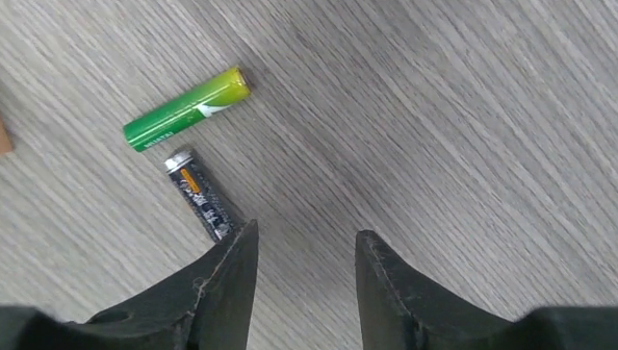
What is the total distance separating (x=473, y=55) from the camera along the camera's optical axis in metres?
0.150

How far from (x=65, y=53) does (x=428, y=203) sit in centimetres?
13.4

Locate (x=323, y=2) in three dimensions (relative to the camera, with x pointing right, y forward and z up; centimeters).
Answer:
(0.5, 14.6, 5.6)

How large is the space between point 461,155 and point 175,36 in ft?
0.344

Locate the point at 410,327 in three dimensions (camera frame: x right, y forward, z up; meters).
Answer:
(0.015, 0.068, -0.023)

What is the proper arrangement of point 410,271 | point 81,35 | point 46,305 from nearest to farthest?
point 410,271 < point 81,35 < point 46,305

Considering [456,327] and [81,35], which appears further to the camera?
[81,35]

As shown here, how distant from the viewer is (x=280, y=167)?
0.158m

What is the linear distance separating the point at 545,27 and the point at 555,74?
0.052 feet

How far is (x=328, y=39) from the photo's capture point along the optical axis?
0.149 metres

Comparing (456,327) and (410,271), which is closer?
(456,327)

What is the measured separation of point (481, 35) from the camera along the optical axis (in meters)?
0.148

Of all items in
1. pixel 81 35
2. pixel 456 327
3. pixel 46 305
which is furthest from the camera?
pixel 46 305

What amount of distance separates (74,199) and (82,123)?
2.8 centimetres

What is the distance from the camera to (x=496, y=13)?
14.7 centimetres

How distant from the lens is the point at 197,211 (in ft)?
0.516

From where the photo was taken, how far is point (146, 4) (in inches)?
5.78

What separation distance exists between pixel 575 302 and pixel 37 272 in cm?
20.4

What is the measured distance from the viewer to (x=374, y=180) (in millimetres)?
159

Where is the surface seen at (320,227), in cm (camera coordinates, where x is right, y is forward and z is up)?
(0.4, 16.2, -1.9)

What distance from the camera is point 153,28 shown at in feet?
0.487

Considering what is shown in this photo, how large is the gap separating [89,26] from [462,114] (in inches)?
5.02

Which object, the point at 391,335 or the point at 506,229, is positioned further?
the point at 506,229
